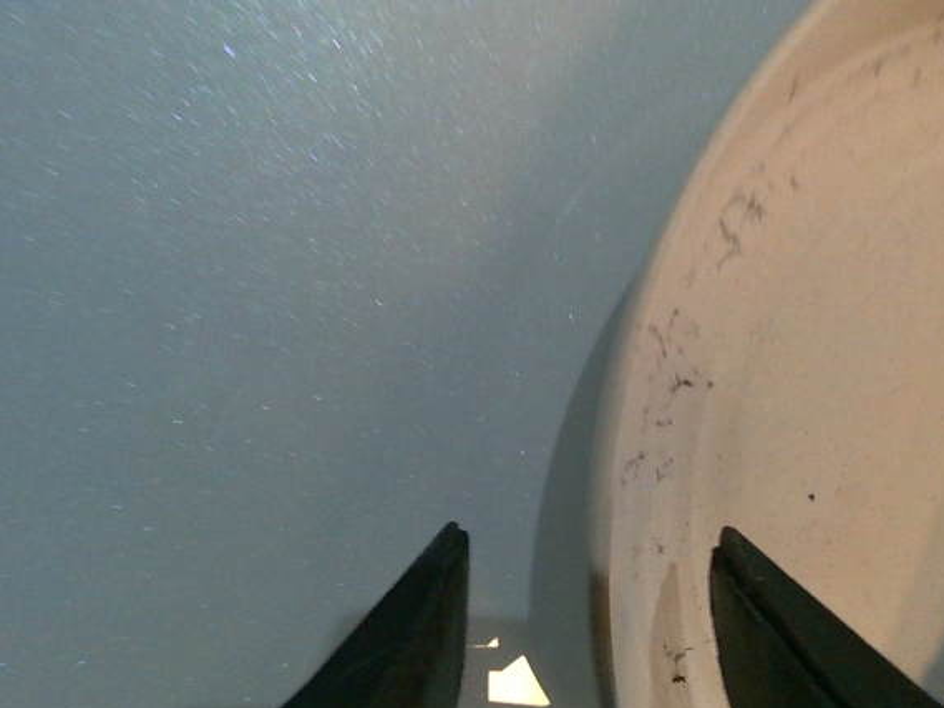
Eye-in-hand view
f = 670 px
What is the Euclidean distance from the gripper fingertips to the plate at (833, 382)? In m, please. Round it.
Answer: 0.06 m
